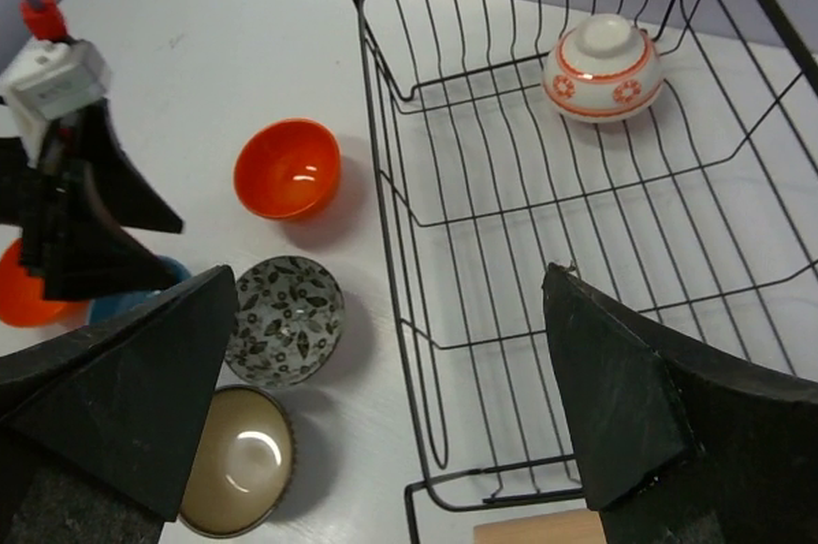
Q: With col = int(2 * x / width), which index would the dish rack at 688,208 get, column 0 or column 1?
A: Column 1
Q: To tow the dish rack at 688,208 further from the centre of the photo, which side of it should the rope be tied to, right or left?
A: Right
